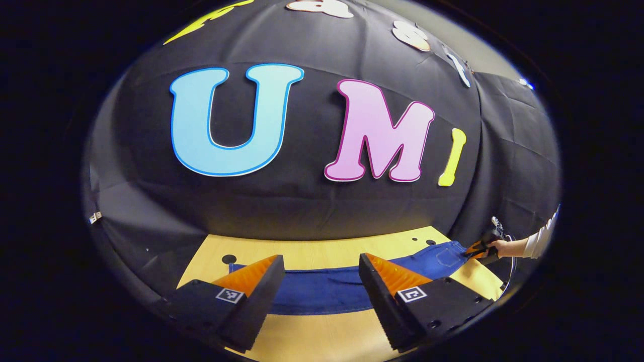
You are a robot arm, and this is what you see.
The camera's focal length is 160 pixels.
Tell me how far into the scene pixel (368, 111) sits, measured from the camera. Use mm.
325 millimeters

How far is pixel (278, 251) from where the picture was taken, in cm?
46.5 centimeters

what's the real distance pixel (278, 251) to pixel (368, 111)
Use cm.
52.0 centimeters

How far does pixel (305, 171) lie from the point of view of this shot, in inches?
14.8 inches

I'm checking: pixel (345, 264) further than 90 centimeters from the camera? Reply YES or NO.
NO

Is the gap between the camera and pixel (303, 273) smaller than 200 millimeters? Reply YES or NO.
NO

